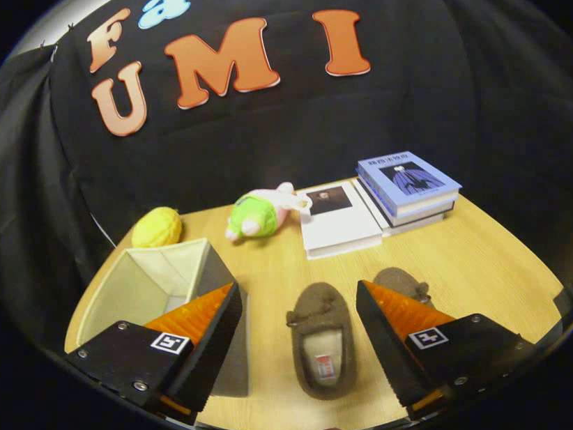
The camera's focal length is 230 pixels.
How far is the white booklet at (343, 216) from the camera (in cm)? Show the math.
True size ≈ 15.8 cm
Edges: (301, 226), (370, 211)
Size in the image = √((370 − 301)² + (226 − 211)²) = 71 px
Depth = focal length × true size ÷ size in the image = 230 × 15.8 ÷ 71 = 51.2 cm
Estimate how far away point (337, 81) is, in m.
0.663
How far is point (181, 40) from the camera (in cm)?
54.6
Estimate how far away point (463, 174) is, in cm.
81.3
